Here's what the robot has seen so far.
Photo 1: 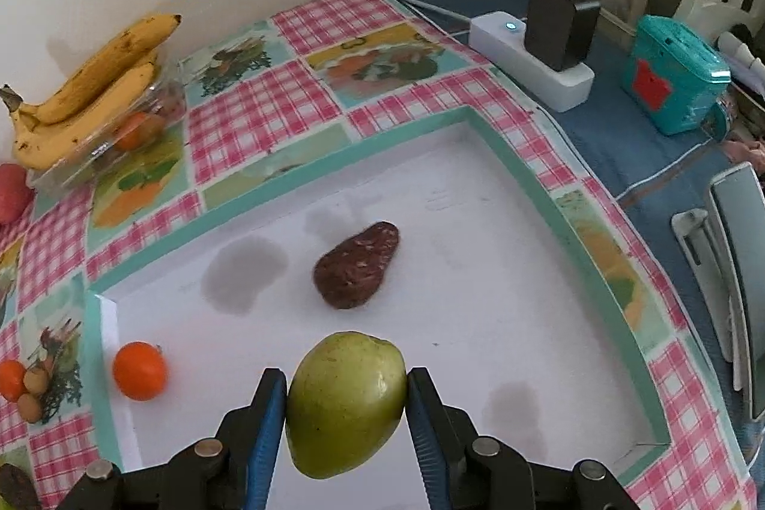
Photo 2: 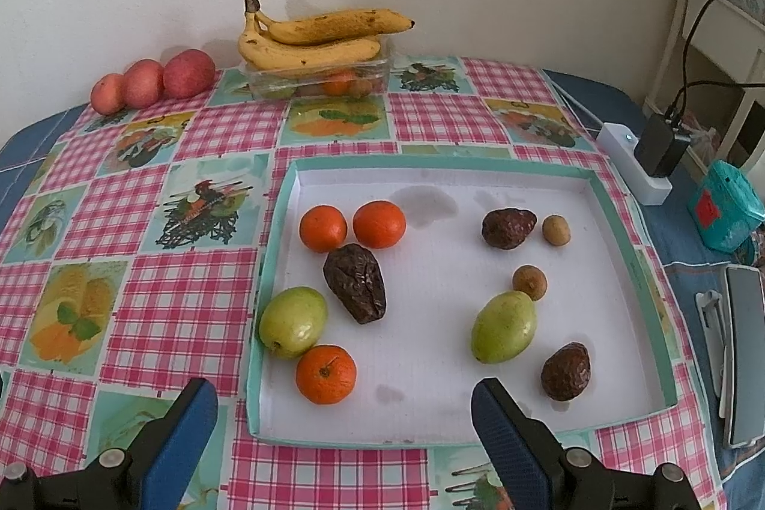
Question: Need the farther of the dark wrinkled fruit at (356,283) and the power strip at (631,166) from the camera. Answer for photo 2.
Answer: the power strip

